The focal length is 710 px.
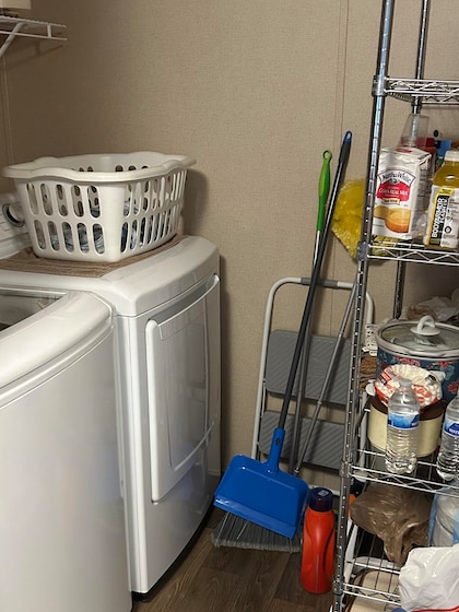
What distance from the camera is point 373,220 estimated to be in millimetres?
1429

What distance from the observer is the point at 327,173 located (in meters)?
2.07

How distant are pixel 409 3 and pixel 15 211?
123 cm

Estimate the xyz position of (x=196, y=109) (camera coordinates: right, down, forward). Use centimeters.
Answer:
(-11, -61, 227)

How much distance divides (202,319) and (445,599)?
3.23 ft

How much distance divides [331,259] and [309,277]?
0.29ft

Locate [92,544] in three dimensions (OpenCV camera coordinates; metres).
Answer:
(-0.31, 0.54, 1.55)

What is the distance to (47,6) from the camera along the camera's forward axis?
2329 mm

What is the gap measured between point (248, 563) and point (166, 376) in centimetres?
73

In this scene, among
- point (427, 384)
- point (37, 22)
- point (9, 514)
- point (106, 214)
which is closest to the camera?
point (9, 514)

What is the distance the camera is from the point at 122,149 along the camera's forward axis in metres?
2.38

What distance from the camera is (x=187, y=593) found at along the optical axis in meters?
2.01

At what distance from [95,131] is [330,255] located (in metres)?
0.88

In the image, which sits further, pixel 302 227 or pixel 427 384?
pixel 302 227

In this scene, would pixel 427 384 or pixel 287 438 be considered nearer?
pixel 427 384

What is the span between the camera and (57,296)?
1.62m

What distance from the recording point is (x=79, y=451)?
146cm

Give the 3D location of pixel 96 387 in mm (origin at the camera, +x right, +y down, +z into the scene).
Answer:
(-289, 177, 1525)

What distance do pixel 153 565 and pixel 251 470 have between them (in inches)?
16.4

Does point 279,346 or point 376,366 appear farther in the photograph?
point 279,346

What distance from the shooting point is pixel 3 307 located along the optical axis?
1568 millimetres

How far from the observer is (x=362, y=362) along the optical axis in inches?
71.8

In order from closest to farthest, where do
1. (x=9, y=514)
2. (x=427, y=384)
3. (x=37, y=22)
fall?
(x=9, y=514) → (x=427, y=384) → (x=37, y=22)
